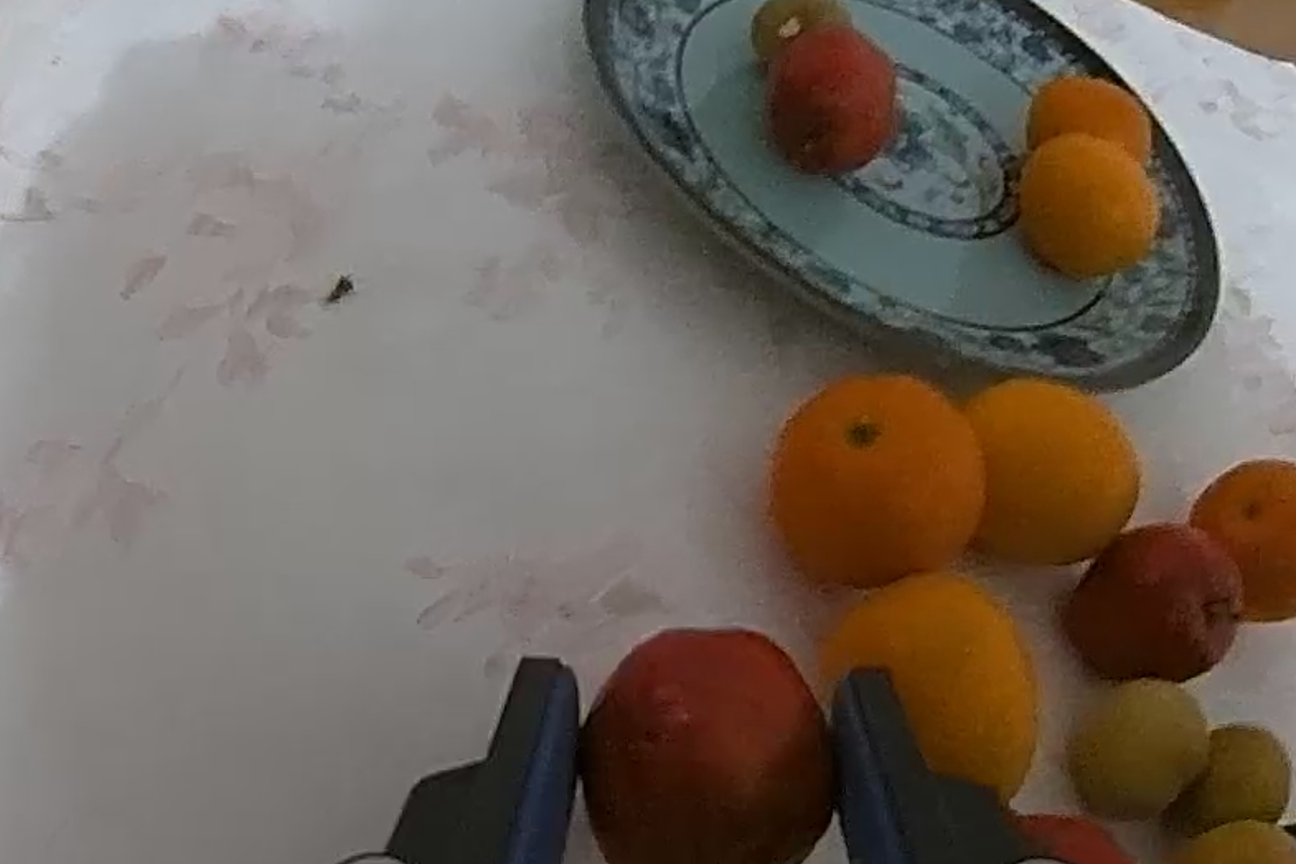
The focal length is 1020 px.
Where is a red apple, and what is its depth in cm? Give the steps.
Position in the image: (833, 98)
Endpoints: (767, 100), (897, 100)
Size in pixels = 897 - 767 = 130 px
True size: about 2.8 cm
Distance = focal length * true size / size in pixels = 1020 * 2.8 / 130 = 22.0 cm
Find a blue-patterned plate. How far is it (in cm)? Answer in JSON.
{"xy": [906, 248], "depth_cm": 22.2}
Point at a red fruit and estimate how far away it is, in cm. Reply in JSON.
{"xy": [704, 746], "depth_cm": 10.9}
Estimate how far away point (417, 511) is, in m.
0.156
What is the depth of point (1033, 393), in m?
0.175
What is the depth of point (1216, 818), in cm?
15.5
